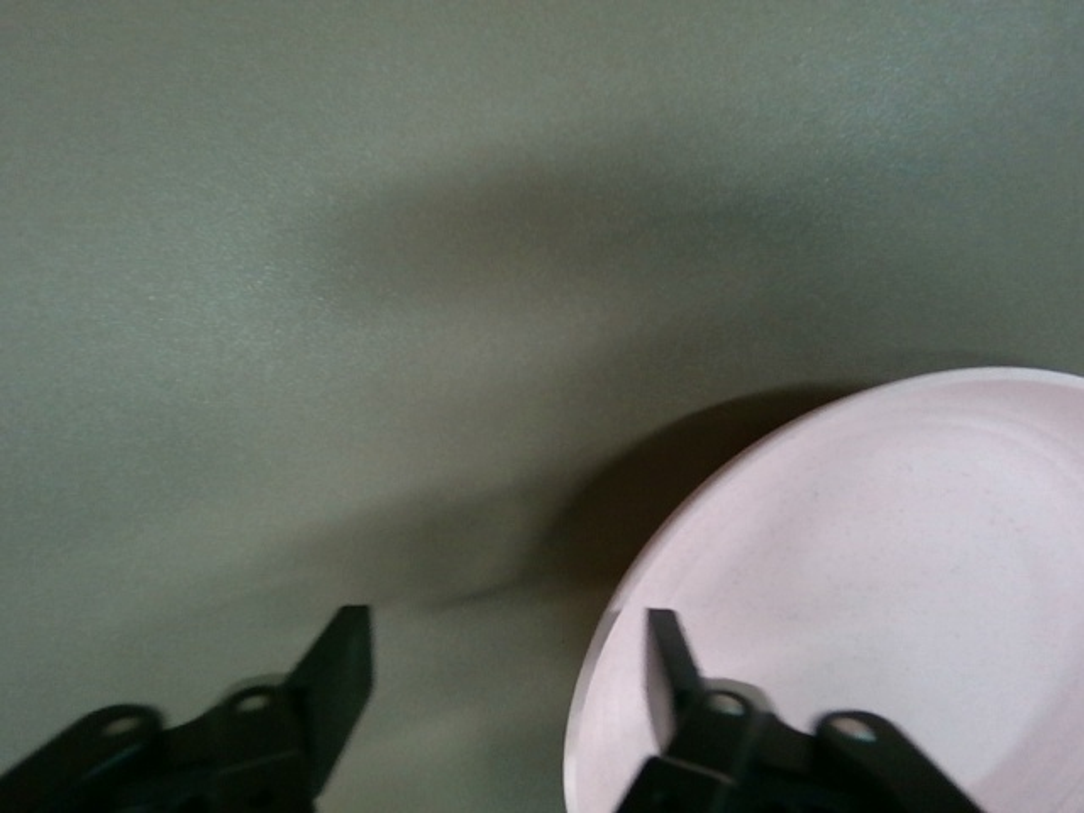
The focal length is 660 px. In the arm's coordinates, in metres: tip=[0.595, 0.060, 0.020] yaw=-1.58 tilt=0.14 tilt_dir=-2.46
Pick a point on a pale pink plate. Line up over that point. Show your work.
Pale pink plate: pixel (881, 561)
Where the gripper would land: (504, 622)
Gap right in the image ≈ 0.110 m
Gap up in the image ≈ 0.012 m
Image right, in the arm's axes = (cos(yaw), sin(yaw)) = (cos(-1.58), sin(-1.58)) = (-0.009, -1.000)
Image up, in the arm's axes = (-sin(yaw), cos(yaw)) = (1.000, -0.009)
Move = gap right × image right + gap up × image up = 0.110 × (-0.009, -1.000) + 0.012 × (1.000, -0.009) = (0.011, -0.110) m
New position = tip + move = (0.595, 0.060) + (0.011, -0.110) = (0.606, -0.050) m
Distance to move = √(0.011² + (-0.110)²) = 0.111 m
Lined up before the move (within 0.02 m)? 0.111 ≥ 0.02, so no
